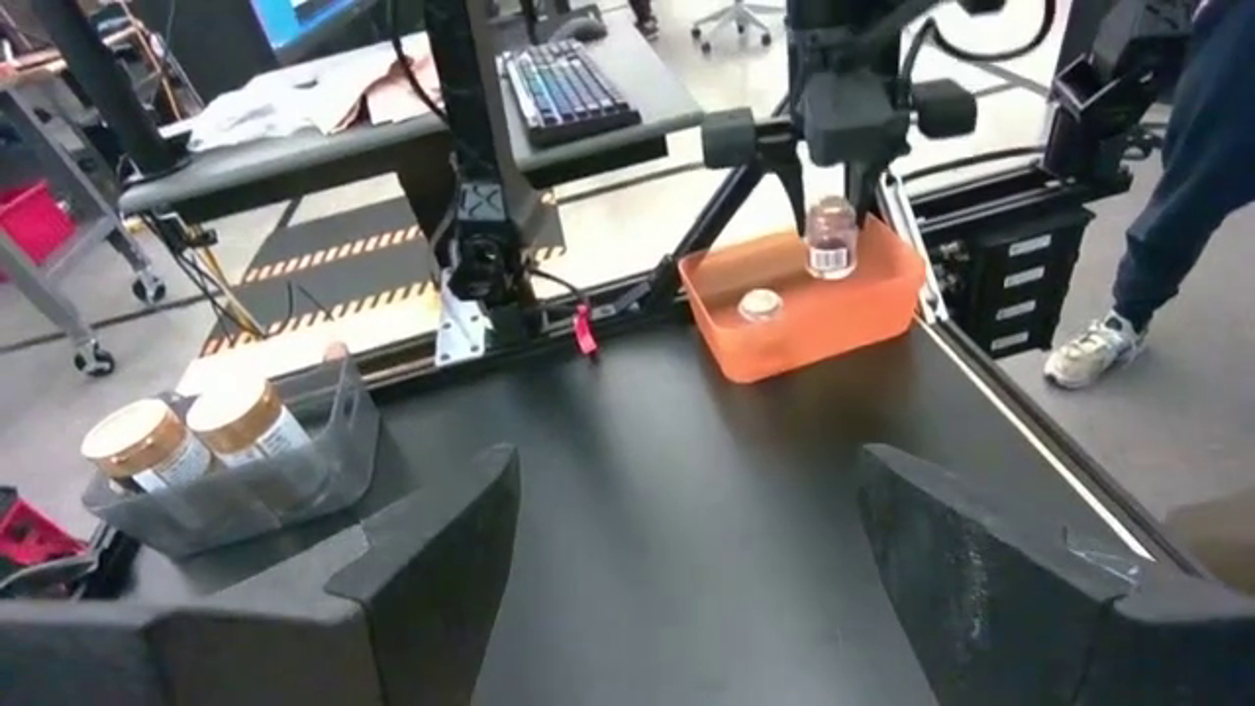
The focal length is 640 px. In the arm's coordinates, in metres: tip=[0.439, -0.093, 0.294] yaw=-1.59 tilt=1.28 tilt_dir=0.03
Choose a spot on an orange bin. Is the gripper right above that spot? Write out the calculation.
Orange bin: at (844, 314)
Going straight down, the gripper lands: below the image
Offset right in the image ≈ 0.121 m
Offset up in the image ≈ 0.358 m
Image right, in the arm's axes = (cos(yaw), sin(yaw)) = (cos(-1.59), sin(-1.59)) = (-0.019, -1.000)
Image up, in the arm's axes = (-sin(yaw), cos(yaw)) = (1.000, -0.019)
Move = offset right × image right + offset up × image up = 0.121 × (-0.019, -1.000) + 0.358 × (1.000, -0.019) = (0.356, -0.128) m
Goal = tip + move = (0.439, -0.093) + (0.356, -0.128) = (0.795, -0.221) m
Distance to move = √(0.356² + (-0.128)²) = 0.378 m
Lined up (within 0.02 m)? 0.378 ≥ 0.02, so no
